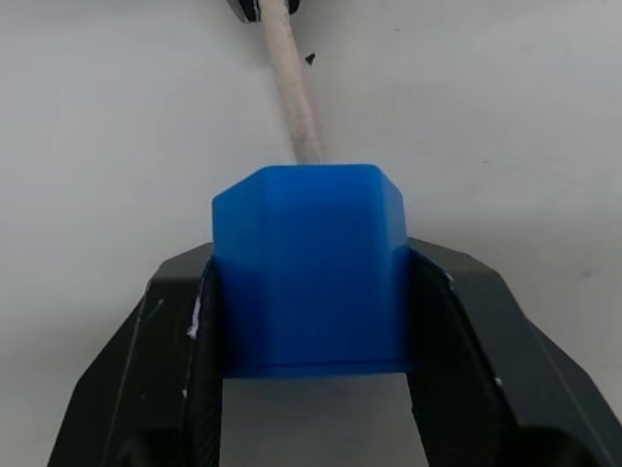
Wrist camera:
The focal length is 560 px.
Between the spot at pixel (572, 273) and the blue block seen at (307, 264), the one that comes first in depth is the blue block seen at (307, 264).
Between the spot at pixel (353, 283) and the spot at pixel (594, 282), the one that comes first in depth is the spot at pixel (353, 283).
Between the spot at pixel (40, 290) and the spot at pixel (171, 400), the one that comes first in depth is the spot at pixel (171, 400).
Between the spot at pixel (167, 19) and the spot at pixel (286, 282), the one that comes first in depth is the spot at pixel (286, 282).
